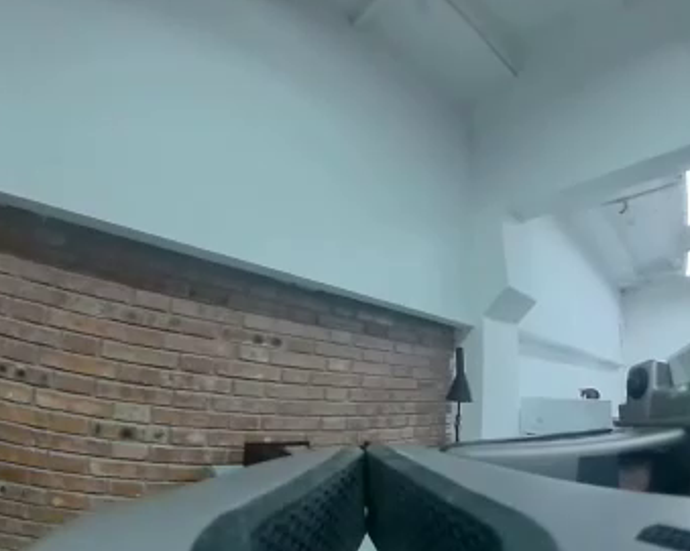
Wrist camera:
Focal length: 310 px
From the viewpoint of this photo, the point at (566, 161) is 1440mm away.
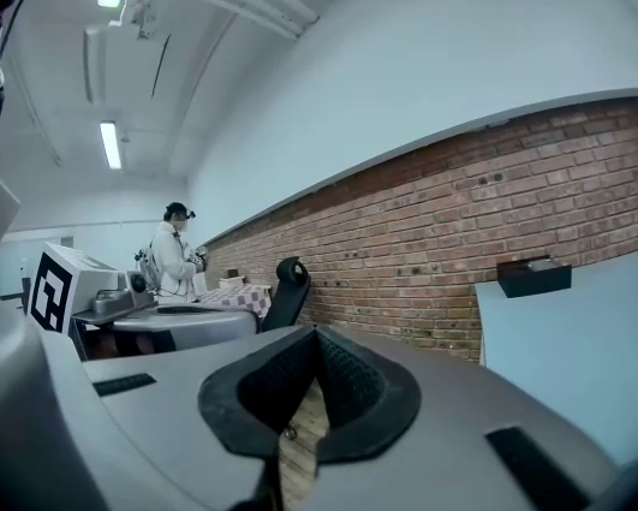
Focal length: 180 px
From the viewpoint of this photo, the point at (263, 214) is 1557mm away.
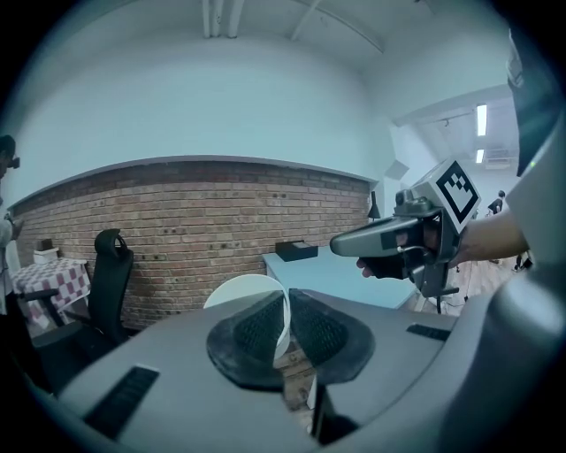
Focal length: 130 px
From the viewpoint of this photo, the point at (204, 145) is 661mm away.
